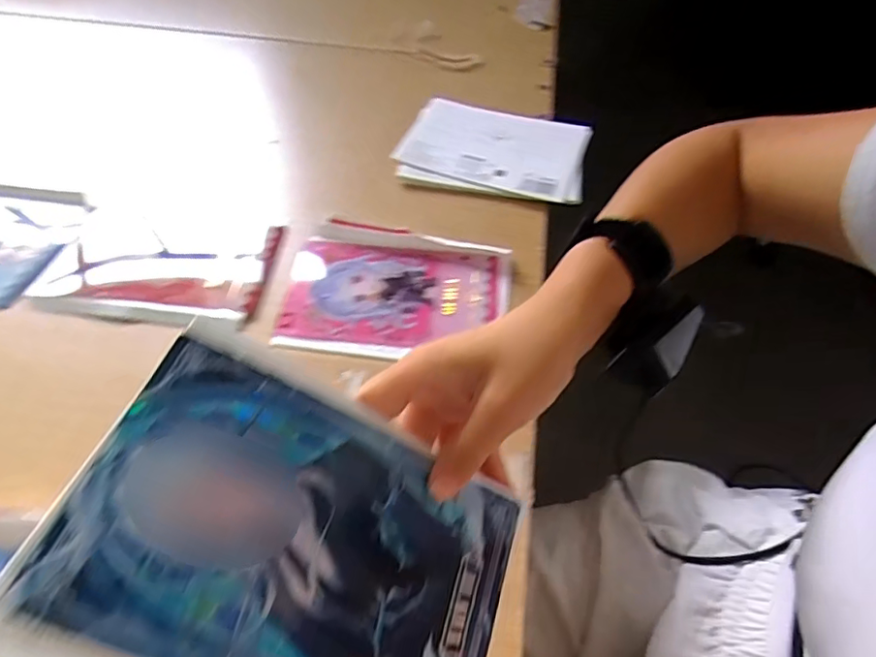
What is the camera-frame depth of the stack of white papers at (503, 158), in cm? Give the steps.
Edges: (390, 154), (581, 192)
Actual size across the line of sight ≈ 20.2 cm
Size in the image = sqrt((581 - 390)^2 + (192 - 154)^2) = 195 px
Focal length ≈ 580 px
Depth = focal length * actual size / size in the image = 580 * 20.2 / 195 = 60.1 cm
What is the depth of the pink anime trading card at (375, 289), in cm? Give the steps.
Edges: (289, 276), (506, 310)
Actual size across the line of sight ≈ 18.1 cm
Size in the image = sqrt((506 - 289)^2 + (310 - 276)^2) = 220 px
Depth = focal length * actual size / size in the image = 580 * 18.1 / 220 = 47.7 cm
